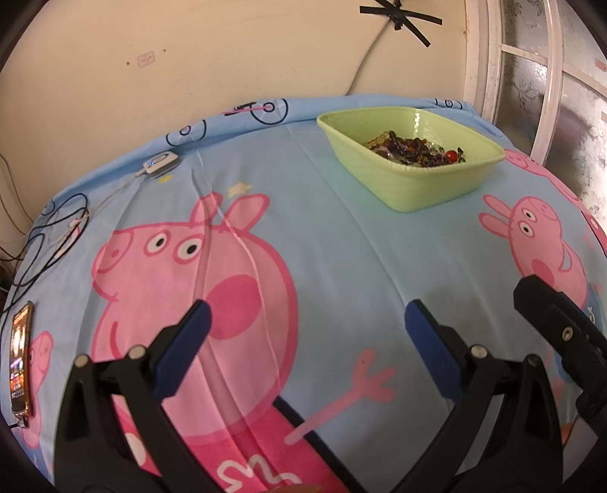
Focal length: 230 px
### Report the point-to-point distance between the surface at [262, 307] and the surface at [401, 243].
Roughly 11.1 cm

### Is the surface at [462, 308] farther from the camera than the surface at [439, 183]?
No

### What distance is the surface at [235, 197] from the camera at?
Roughly 23.2 cm

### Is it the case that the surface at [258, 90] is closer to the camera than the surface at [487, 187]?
No

